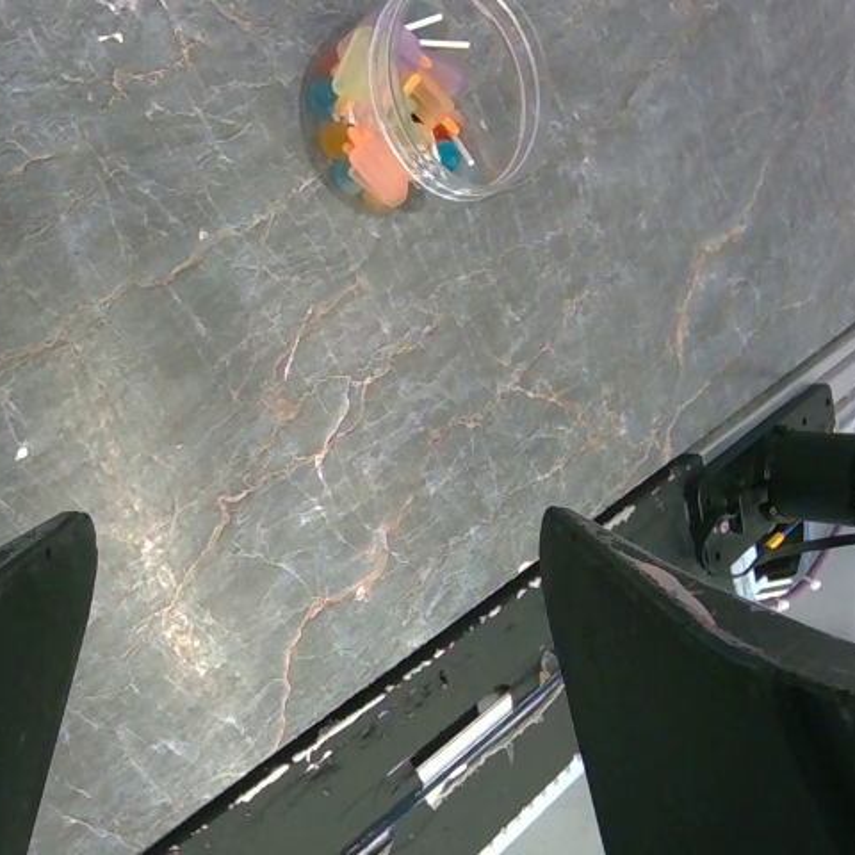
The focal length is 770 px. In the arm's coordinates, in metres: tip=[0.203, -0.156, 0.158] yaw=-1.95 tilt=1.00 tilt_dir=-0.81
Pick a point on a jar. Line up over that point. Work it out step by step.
Jar: pixel (424, 84)
Going straight down, the gripper lands at: (85, 479)
Gap right in the image ≈ 0.131 m
Gap up in the image ≈ 0.160 m
Image right, in the arm's axes = (cos(yaw), sin(yaw)) = (cos(-1.95), sin(-1.95)) = (-0.370, -0.929)
Image up, in the arm's axes = (-sin(yaw), cos(yaw)) = (0.929, -0.370)
Move = gap right * image right + gap up * image up = 0.131 * (-0.370, -0.929) + 0.160 * (0.929, -0.370) = (0.100, -0.181) m
Goal = tip + move = (0.203, -0.156) + (0.100, -0.181) = (0.303, -0.337) m
Length of the move = sqrt(0.100^2 + (-0.181)^2) = 0.207 m
Lined up to begin with (within 0.02 m)? 0.207 >= 0.02, so no
